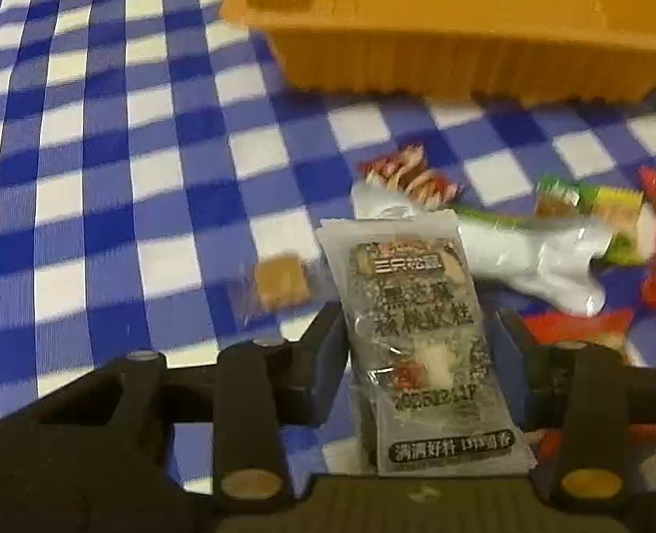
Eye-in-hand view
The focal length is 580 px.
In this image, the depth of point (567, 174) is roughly 11.1in.
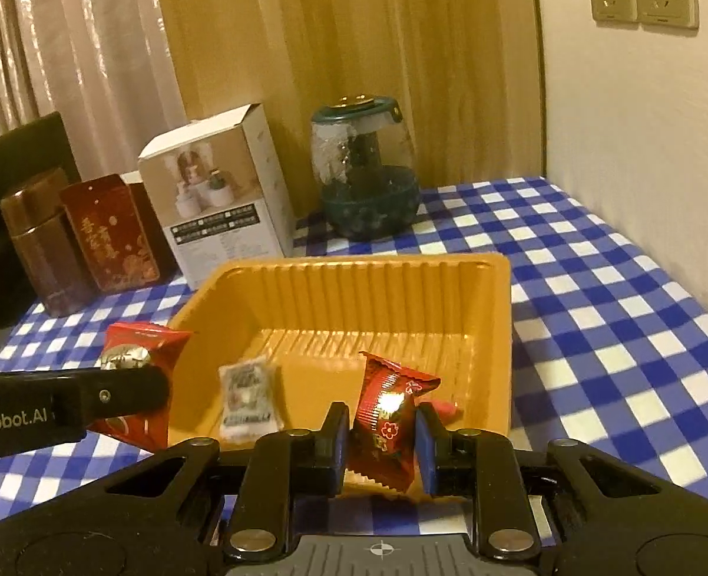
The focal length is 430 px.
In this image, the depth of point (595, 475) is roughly 2.9in.
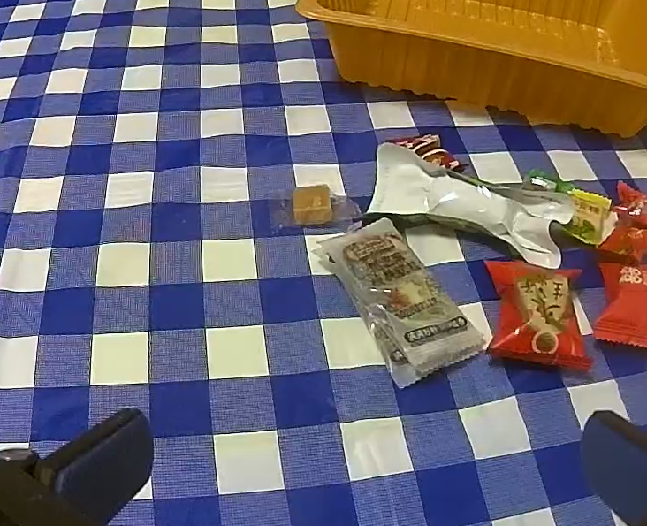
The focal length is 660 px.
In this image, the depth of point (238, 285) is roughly 13.1in.
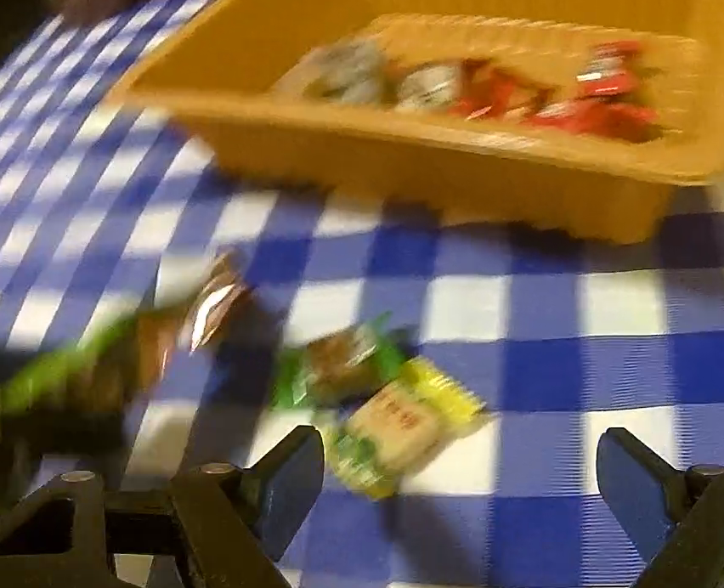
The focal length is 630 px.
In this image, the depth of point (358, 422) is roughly 7.6in.
